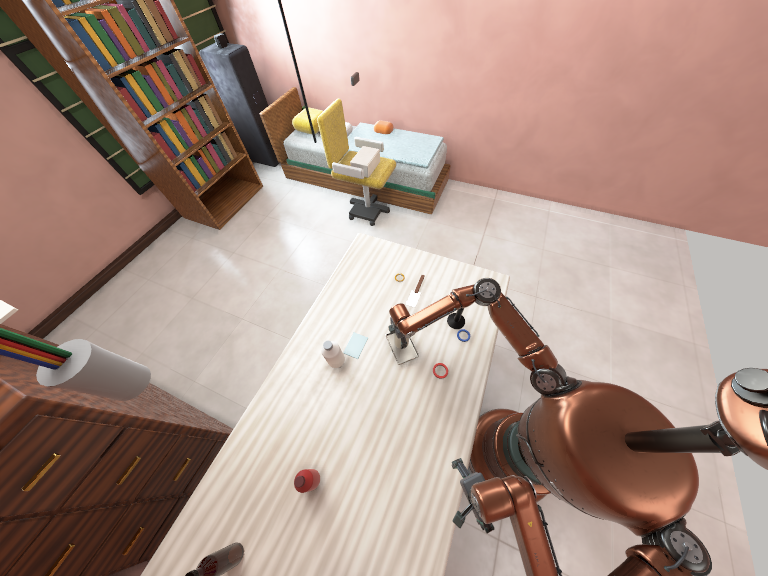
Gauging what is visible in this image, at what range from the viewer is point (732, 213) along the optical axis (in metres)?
2.58

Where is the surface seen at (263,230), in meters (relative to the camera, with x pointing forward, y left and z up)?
(3.118, 1.364, 0.651)

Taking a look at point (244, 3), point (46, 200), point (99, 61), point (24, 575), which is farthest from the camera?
point (244, 3)

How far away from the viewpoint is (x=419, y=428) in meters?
1.26

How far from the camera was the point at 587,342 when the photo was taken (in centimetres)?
225.0

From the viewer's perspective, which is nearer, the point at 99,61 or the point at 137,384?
the point at 137,384

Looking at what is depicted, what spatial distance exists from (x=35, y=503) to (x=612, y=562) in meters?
2.64

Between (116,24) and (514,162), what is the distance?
3.49 metres

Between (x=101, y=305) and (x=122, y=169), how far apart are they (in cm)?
132.2

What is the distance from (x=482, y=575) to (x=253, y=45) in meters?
5.05

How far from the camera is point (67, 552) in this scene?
3.212ft

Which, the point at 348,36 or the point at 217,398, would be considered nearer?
the point at 217,398

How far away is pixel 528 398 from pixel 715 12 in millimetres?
2805

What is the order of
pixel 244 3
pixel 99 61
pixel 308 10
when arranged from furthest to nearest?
pixel 244 3 → pixel 308 10 → pixel 99 61

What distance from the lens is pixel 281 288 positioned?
267.5 cm

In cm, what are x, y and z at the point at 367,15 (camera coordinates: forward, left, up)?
(248.4, 14.9, 245.8)

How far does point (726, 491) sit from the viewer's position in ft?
5.58

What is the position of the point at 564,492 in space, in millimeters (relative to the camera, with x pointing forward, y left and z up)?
(902, -591, -670)

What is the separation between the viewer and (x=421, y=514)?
3.596ft

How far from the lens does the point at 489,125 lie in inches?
110.24

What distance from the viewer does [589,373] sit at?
6.948 ft

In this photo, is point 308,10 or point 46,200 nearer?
point 46,200

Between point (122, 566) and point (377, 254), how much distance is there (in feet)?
6.52
